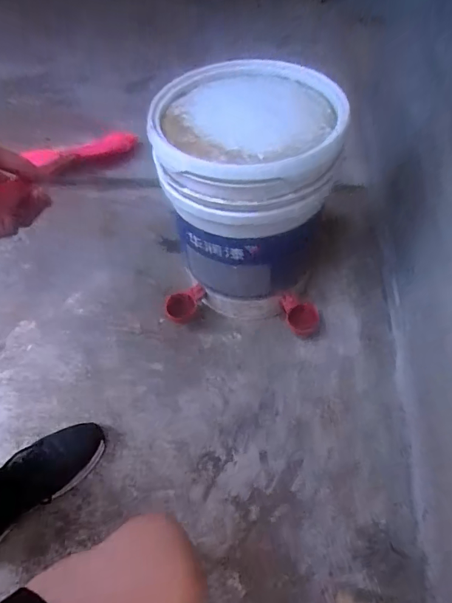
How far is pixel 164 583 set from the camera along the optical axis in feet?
1.20

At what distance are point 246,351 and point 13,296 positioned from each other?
0.53m

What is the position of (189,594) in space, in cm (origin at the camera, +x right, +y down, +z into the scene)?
(-3.4, 27.2, 36.2)

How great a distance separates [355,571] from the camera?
1.815 feet

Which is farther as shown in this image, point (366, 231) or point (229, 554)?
point (366, 231)

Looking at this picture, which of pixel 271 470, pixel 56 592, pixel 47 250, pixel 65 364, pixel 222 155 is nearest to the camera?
pixel 56 592

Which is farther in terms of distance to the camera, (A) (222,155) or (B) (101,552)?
(A) (222,155)

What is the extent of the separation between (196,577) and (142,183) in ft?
3.13

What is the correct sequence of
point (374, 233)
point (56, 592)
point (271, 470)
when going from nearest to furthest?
point (56, 592) → point (271, 470) → point (374, 233)

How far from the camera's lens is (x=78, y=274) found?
0.92 metres

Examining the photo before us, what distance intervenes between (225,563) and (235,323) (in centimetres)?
42.0

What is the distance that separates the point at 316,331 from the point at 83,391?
0.47 m

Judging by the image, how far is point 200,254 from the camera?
694 mm

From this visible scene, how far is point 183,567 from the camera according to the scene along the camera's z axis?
0.37 m

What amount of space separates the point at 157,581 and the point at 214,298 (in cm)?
49.9

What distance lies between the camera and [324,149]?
525 millimetres

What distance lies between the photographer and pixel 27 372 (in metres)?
0.77

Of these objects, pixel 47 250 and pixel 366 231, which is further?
pixel 47 250

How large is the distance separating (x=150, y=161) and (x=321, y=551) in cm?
96.4

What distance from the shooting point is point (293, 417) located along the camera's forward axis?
2.309ft

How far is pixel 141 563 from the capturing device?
0.37 metres

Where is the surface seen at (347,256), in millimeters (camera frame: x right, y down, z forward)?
(268, -100, 864)

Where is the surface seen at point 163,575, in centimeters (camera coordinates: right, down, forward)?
(-5.9, 25.8, 36.8)
